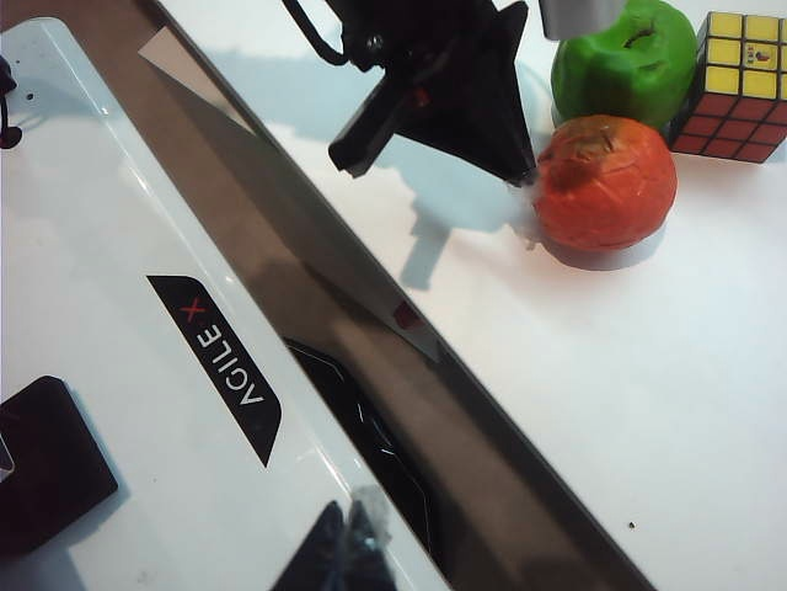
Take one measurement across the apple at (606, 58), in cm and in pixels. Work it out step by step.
Actual size ≈ 7.3 cm
Opposite edges: (557, 53), (694, 68)
Size in the image = √((694 − 557)² + (68 − 53)²) = 138 px
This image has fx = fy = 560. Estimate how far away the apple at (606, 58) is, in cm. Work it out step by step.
Depth = focal length × actual size / size in the image = 560 × 7.3 / 138 = 29.6 cm
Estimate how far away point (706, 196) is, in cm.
34.5
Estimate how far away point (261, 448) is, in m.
0.328
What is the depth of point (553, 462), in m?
0.307
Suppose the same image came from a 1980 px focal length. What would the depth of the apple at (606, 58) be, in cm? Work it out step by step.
Depth = focal length × actual size / size in the image = 1980 × 7.3 / 138 = 104.7 cm
